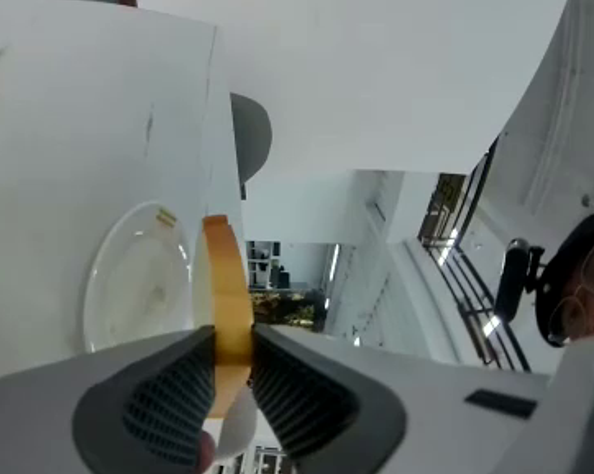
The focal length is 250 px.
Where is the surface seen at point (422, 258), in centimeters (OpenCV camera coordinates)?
(174.5, 31.6, 346.3)

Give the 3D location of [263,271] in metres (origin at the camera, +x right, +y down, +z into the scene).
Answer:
(-0.833, 0.889, 6.312)

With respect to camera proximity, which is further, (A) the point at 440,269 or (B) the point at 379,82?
(A) the point at 440,269

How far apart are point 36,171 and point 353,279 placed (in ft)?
18.477

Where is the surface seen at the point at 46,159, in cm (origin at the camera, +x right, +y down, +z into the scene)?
(-11.1, -3.3, 7.2)

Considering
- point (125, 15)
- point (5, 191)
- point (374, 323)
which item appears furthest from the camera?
point (374, 323)

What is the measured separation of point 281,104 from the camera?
122.5 centimetres

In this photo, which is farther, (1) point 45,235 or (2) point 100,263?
(2) point 100,263

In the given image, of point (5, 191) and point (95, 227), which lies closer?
point (5, 191)

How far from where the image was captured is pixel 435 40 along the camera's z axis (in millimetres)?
1041

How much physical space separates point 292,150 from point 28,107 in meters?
1.418

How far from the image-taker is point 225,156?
427 mm

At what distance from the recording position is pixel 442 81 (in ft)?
3.861

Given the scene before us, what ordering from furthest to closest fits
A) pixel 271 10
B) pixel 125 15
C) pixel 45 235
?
pixel 271 10
pixel 125 15
pixel 45 235

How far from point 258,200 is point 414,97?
3697 millimetres

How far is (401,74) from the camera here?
1.155 m

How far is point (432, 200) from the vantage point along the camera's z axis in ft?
12.193

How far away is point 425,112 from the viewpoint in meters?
1.287

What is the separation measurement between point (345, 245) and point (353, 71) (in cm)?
465.1

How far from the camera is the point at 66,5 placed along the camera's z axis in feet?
0.181

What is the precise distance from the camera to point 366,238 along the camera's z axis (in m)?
4.948

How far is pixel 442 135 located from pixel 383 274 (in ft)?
10.225

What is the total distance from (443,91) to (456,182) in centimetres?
276.6
